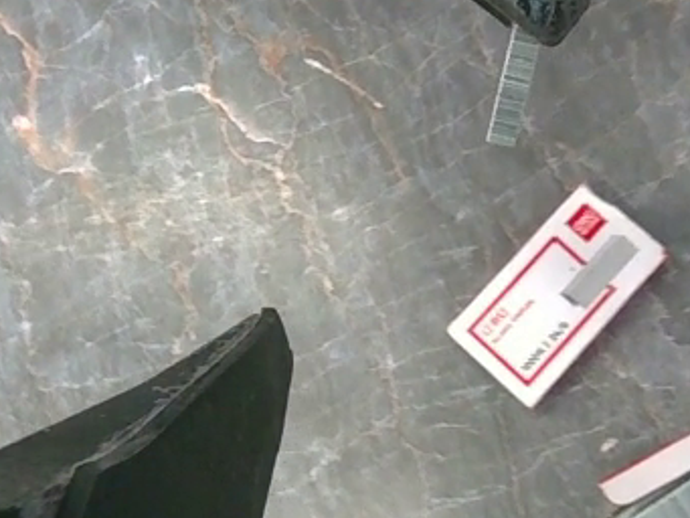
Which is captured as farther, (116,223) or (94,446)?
(116,223)

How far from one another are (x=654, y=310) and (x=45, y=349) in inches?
8.16

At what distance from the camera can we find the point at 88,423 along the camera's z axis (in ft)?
0.335

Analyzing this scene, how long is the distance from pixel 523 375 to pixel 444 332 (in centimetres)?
3.4

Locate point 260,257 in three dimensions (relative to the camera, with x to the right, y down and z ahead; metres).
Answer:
(-0.028, -0.001, 0.312)

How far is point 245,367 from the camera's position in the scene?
0.127 metres

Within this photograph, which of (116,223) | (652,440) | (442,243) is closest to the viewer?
(652,440)

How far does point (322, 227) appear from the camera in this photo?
31.0 cm

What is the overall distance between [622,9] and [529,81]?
4.6cm

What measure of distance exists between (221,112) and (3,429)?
130mm

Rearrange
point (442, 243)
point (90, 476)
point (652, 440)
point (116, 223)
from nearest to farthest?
1. point (90, 476)
2. point (652, 440)
3. point (442, 243)
4. point (116, 223)

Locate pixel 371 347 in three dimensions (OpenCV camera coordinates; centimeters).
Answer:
(1.0, 3.0, 30.0)

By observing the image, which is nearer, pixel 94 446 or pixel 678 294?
pixel 94 446

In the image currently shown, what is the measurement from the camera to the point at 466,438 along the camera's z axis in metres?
0.290

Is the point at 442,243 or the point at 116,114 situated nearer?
the point at 442,243

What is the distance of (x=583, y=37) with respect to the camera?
30.5 cm

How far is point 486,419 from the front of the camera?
11.40 inches

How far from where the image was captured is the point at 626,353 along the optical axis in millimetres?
285

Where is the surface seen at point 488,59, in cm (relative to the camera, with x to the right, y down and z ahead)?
(5.2, -7.2, 30.9)

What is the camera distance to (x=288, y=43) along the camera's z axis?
0.323 m

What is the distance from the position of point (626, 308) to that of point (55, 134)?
0.691ft

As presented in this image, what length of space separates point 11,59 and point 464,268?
0.182 metres

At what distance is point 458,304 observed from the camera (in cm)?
29.7
